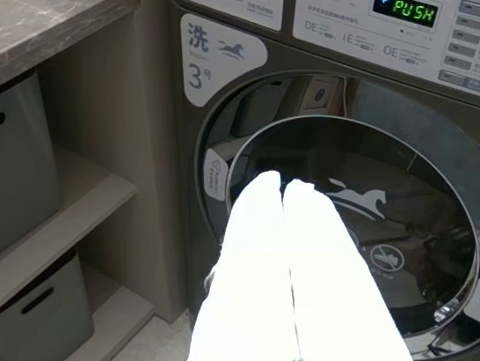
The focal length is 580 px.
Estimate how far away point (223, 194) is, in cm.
100.1
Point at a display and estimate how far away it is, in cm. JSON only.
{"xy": [394, 6], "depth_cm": 62.1}
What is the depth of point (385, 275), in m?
0.906
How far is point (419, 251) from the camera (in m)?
0.842
